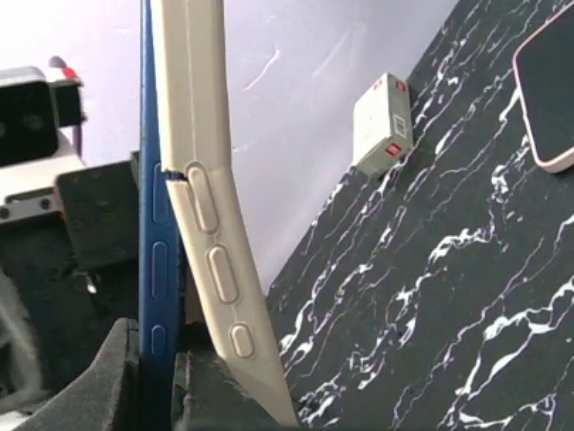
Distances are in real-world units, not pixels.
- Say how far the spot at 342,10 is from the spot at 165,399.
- 0.670 meters
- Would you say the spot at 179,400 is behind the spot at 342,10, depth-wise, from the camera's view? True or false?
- false
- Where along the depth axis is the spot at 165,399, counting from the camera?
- 0.116 meters
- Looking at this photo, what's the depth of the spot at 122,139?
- 0.708 meters
